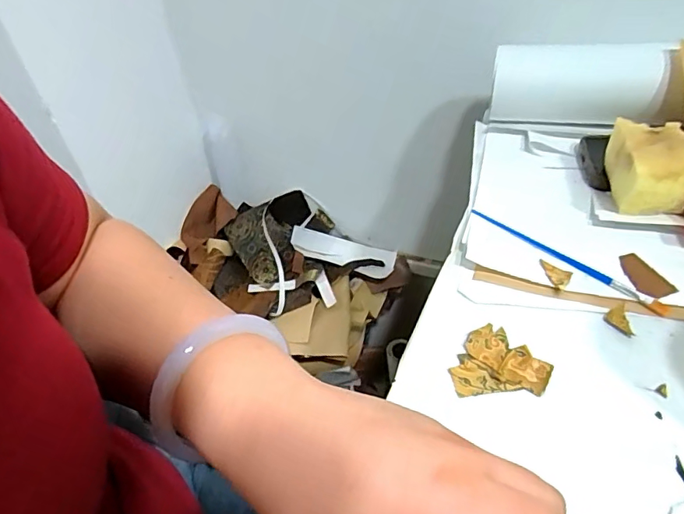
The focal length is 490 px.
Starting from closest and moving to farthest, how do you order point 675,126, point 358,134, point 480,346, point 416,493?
point 416,493
point 480,346
point 675,126
point 358,134

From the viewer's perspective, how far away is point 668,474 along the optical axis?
0.26 m

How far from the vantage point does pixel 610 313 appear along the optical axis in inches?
13.49

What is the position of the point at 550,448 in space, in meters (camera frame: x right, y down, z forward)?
(0.118, 0.109, 0.279)

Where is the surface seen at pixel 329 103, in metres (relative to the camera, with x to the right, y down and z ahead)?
(-0.021, -0.227, 0.745)

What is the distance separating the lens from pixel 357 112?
29.08 inches

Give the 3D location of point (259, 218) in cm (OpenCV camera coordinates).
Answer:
(-14.3, -6.6, 83.9)

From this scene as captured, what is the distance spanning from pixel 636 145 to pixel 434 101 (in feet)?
1.03

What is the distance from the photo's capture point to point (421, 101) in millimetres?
675

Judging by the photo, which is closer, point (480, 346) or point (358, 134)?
point (480, 346)

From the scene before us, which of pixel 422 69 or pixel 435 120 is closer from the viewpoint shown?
pixel 422 69

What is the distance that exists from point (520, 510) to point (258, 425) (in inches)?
4.36

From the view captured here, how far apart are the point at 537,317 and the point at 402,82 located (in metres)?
0.41

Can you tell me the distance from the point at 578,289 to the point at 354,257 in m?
0.51

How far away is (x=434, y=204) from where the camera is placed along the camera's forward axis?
83.1 cm

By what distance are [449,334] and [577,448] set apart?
0.335 feet

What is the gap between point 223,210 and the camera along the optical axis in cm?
90.7

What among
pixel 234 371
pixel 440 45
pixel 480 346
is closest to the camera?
pixel 234 371

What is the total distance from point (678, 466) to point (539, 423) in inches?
2.73

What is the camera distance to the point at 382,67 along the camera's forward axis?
0.65 metres

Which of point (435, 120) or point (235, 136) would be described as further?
point (235, 136)

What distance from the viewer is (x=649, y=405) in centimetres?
29.1

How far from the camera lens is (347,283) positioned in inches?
32.53
